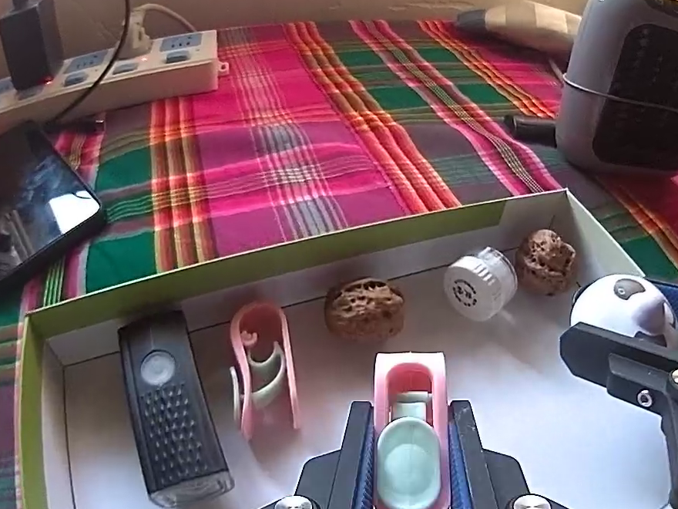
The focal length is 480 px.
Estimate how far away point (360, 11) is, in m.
0.46
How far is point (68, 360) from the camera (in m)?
0.15
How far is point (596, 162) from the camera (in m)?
0.28
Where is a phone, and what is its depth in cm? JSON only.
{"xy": [25, 200], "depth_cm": 19.7}
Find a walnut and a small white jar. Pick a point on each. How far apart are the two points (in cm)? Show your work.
Walnut: pixel (365, 308), depth ≈ 16.8 cm
Small white jar: pixel (479, 281), depth ≈ 18.3 cm
Gap in the image plane ≈ 4.4 cm
Depth gap = 18.3 - 16.8 = 1.5 cm
Total distance = √(gap in the image plane² + depth gap²) = √(4.4² + 1.5²) = 4.6 cm
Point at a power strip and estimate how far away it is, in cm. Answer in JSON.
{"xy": [158, 75], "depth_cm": 27.7}
